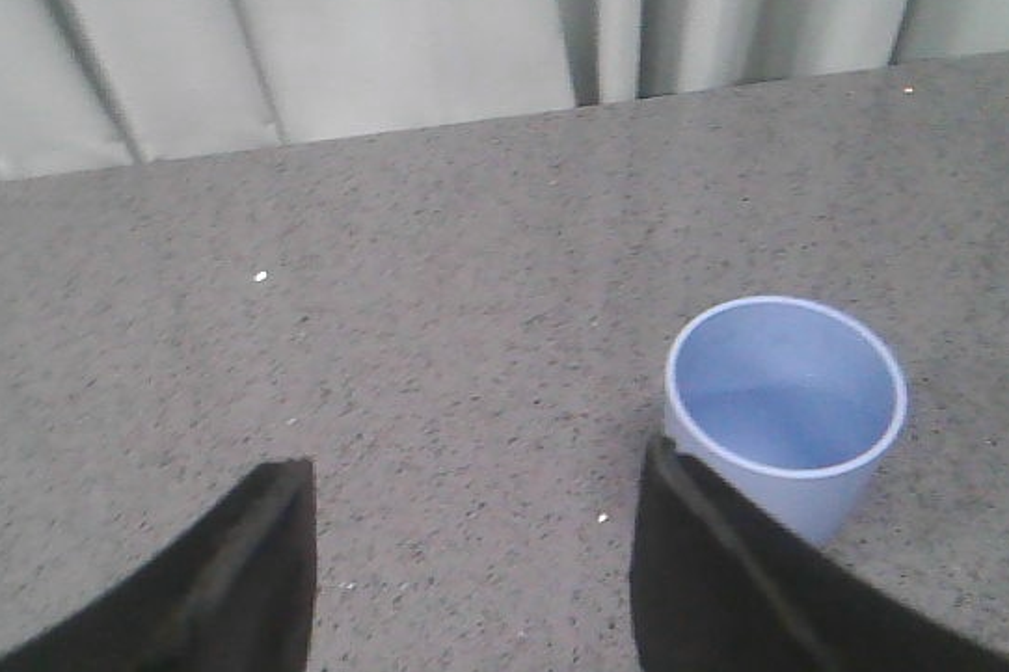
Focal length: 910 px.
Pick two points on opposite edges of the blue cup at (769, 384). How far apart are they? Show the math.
Physical span ~ 7.9 cm
Edges: (688, 327), (878, 462)
Span in pixels = sqrt((878 - 688)**2 + (462 - 327)**2) = 233 px
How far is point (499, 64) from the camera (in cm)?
58.1
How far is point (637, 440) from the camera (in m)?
0.429
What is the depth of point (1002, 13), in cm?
61.3
